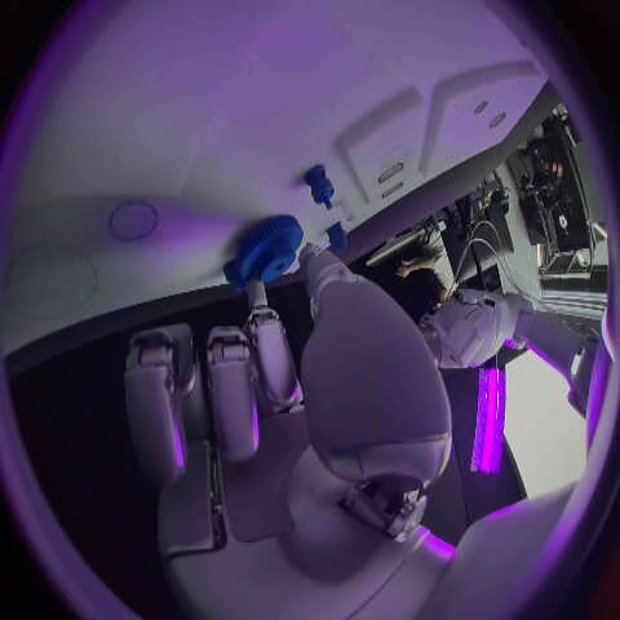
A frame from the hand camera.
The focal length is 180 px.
**Question:** What's the camera depth reading for the point at (x=344, y=163)? Use meters. Roughly is fine. Return JSON.
**Answer:** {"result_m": 0.10}

**Question:** Tell me the depth offset from the point at (x=317, y=134) to the point at (x=270, y=220). Use meters. Roughly is fine. Return JSON.
**Answer:** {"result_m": 0.05}

**Question:** Roughly how far is the point at (x=295, y=195) from the point at (x=317, y=134) in the actual scene? Use meters. Roughly is fine. Return JSON.
**Answer:** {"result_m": 0.04}

**Question:** What depth does the camera see the point at (x=295, y=195) at? Use meters. Roughly is fine. Return JSON.
**Answer:** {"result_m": 0.11}

**Question:** What distance separates the point at (x=274, y=218) from the camera? Use meters. Roughly is fine. Return JSON.
**Answer:** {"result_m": 0.12}

**Question:** Estimate the distance between the camera and the point at (x=193, y=224). Use meters. Roughly is fine. Return JSON.
**Answer:** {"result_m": 0.08}

**Question:** depth from camera for the point at (x=260, y=138)
Use meters. Roughly is fine. Return JSON.
**Answer:** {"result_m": 0.06}

**Question:** How far would I have to move to get from the point at (x=260, y=138) to the point at (x=193, y=224) in a straight line? Use meters. Roughly is fine. Return JSON.
**Answer:** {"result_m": 0.05}

